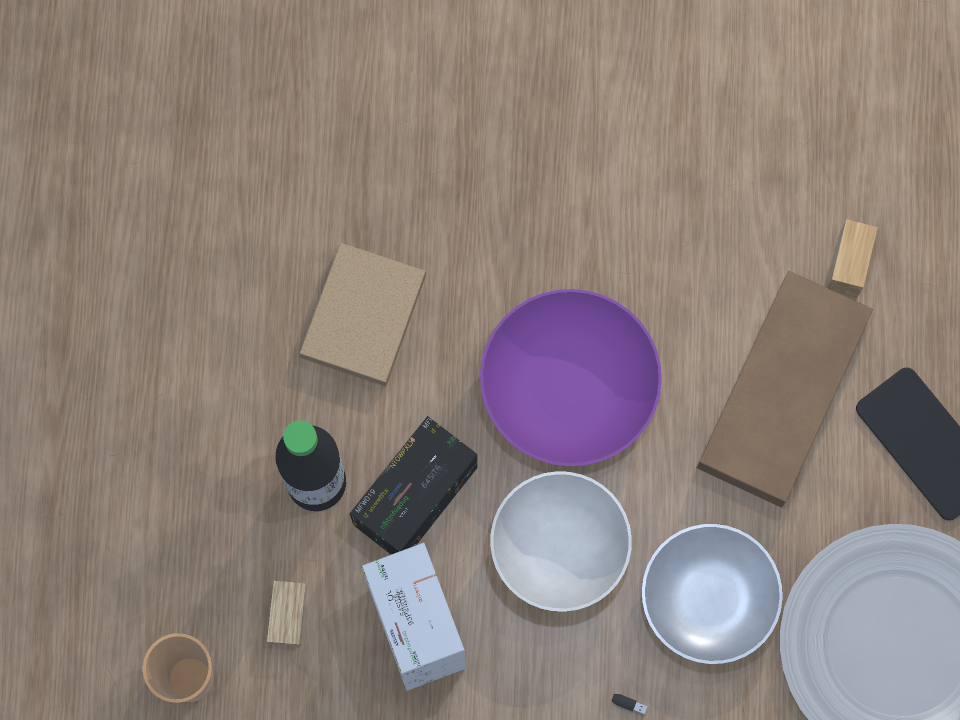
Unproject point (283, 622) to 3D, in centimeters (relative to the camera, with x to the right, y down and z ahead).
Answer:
(-19.3, 25.8, 232.5)

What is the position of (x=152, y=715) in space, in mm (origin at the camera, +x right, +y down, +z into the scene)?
(-322, 349, 2323)

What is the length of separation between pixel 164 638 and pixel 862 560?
0.690 meters

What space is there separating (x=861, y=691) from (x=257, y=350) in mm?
694

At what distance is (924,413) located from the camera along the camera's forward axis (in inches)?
93.89

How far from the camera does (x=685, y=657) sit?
7.570 feet

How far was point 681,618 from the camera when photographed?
234.1cm

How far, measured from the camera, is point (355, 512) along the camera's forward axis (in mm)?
2295

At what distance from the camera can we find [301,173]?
8.039 ft

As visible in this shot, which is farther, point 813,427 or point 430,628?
point 813,427

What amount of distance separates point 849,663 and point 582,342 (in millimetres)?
416

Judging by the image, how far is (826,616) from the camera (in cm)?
233.9

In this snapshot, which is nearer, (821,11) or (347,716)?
(347,716)

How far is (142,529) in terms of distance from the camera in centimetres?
236.5

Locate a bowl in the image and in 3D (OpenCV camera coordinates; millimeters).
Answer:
(712, 593), at (231, 232, 2347)

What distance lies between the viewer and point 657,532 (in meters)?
2.365

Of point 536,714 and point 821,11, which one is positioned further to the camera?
point 821,11

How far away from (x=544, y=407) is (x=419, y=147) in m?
0.305
